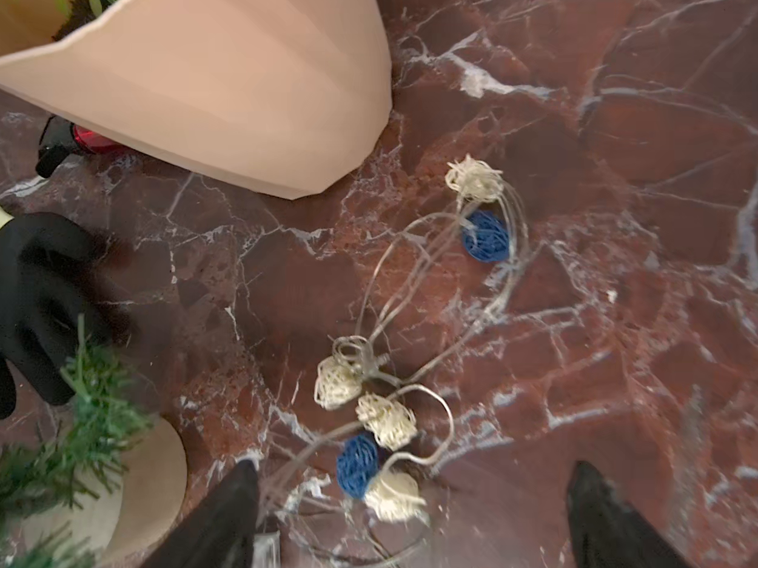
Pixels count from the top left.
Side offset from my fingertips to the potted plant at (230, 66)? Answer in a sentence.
In the left-right direction, the potted plant at (230, 66) is displaced from the claw by 0.076 m left.
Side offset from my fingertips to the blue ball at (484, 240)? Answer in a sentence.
In the left-right direction, the blue ball at (484, 240) is displaced from the claw by 0.043 m right.
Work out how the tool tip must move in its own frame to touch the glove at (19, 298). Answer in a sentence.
Using the gripper's own axes, the move from the fingertips to the glove at (19, 298) is 0.321 m left, 0.098 m down and 0.216 m forward.
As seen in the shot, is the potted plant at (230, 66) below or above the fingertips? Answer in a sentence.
The potted plant at (230, 66) appears above the fingertips in the shot.
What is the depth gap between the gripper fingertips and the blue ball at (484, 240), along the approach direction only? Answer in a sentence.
Along the gripper's pointing direction, the blue ball at (484, 240) lies ahead of the fingertips by 0.156 m.
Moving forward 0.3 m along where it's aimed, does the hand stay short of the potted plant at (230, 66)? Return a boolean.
false
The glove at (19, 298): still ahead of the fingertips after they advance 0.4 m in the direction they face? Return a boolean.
false
